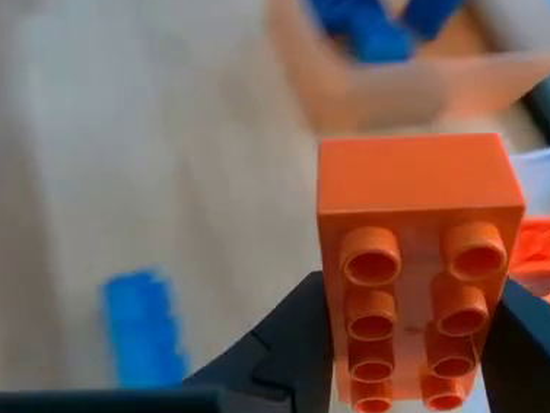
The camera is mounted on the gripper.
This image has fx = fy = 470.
### is the spot at pixel <158, 229> nearer to camera compared to the spot at pixel <464, 232>
(yes/no)
no

### Is the gap between the camera and the spot at pixel <282, 226> smaller than 500 mm? (yes/no)
yes

### I want to know how far the spot at pixel <187, 45> is from the camera. Answer in mm. Tell me briefly.
The camera is 304 mm from the spot at pixel <187, 45>.

### Distance of the spot at pixel <263, 188> from the lens? Answer in mm. Tell me briefly.
It's about 266 mm away.

